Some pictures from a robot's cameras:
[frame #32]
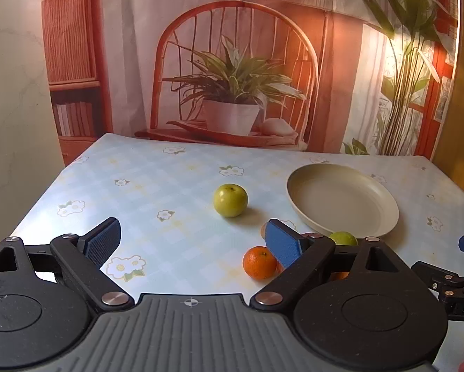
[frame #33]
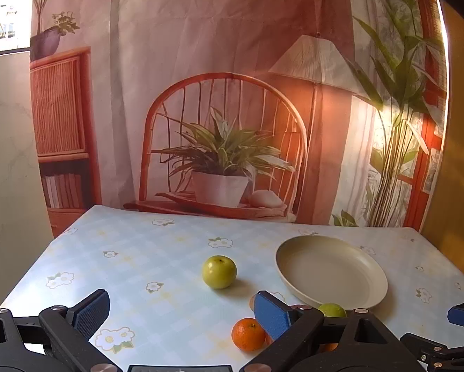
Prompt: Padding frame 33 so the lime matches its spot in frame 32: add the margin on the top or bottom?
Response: bottom

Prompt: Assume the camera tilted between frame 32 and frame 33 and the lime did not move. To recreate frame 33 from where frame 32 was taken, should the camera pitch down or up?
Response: up

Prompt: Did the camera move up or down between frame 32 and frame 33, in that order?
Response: up

